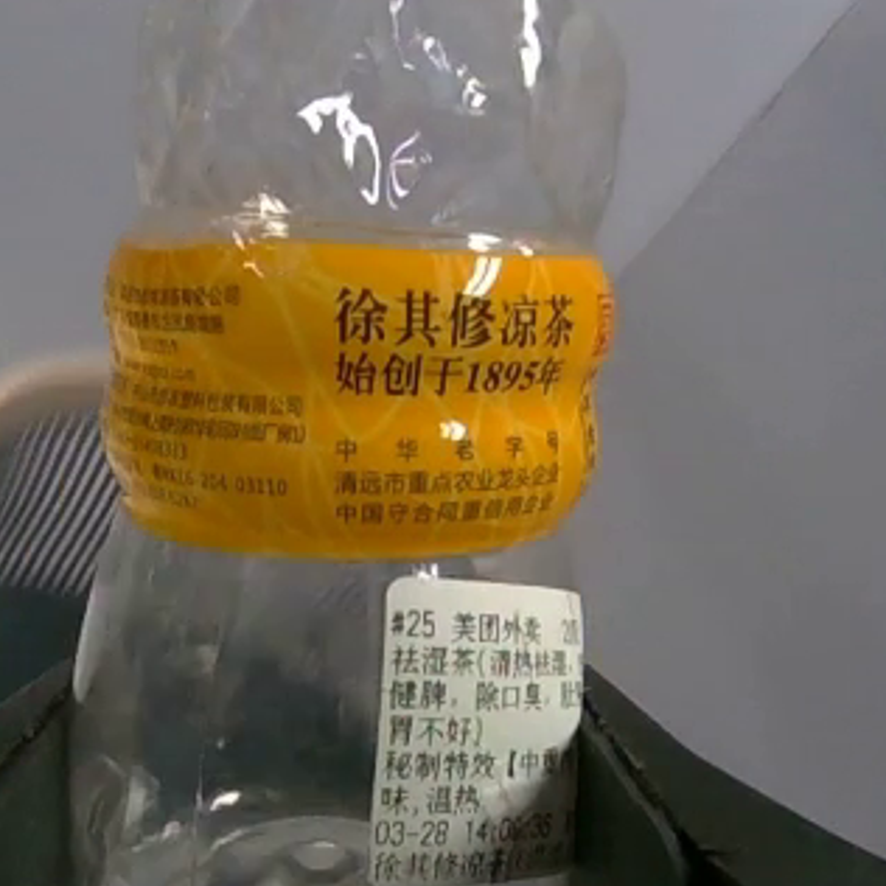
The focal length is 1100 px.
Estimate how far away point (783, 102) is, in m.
0.634
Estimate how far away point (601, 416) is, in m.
0.693
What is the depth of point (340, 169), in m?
0.111
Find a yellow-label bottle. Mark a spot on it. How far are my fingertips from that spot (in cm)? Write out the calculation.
Where the fingertips would meet: at (333, 680), depth ≈ 14.9 cm
Yellow-label bottle: at (363, 309), depth ≈ 10.1 cm
Forward = object depth - fingertip depth = 10.1 - 14.9 = -4.8 cm
Right of the fingertips ≈ 0.5 cm
Down from the fingertips ≈ -3.9 cm
Distance = √(forward² + right² + down²) = √((-4.8)² + 0.5² + (-3.9)²) = 6.2 cm
